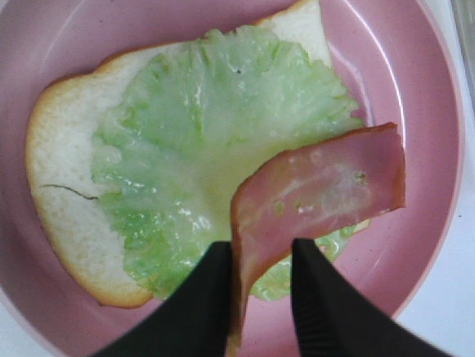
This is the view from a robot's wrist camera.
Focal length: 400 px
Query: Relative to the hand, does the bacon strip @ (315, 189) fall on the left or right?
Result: Right.
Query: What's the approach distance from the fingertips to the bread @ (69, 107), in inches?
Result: 1.9 inches.
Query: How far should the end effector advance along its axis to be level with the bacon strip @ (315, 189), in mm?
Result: 36 millimeters.
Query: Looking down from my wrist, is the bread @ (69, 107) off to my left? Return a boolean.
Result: True
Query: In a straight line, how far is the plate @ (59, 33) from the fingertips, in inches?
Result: 4.7 inches.
